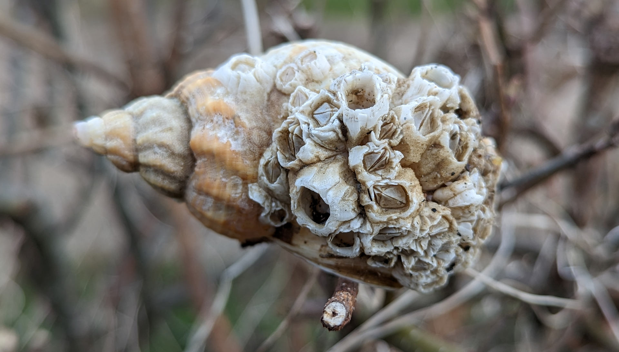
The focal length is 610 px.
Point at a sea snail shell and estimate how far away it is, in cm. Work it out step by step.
Location: (319, 158)
Edge pixels: (78, 125), (493, 196)
Size in the image = √((493 − 78)² + (196 − 125)²) = 421 px
Real size ≈ 7.6 cm
Depth = focal length × real size / size in the image = 610 × 7.6 / 421 = 11.0 cm
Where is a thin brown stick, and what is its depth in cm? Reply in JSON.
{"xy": [340, 305], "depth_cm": 9.5}
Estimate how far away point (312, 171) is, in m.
0.103
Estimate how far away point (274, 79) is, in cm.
11.4
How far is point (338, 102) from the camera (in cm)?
10.3
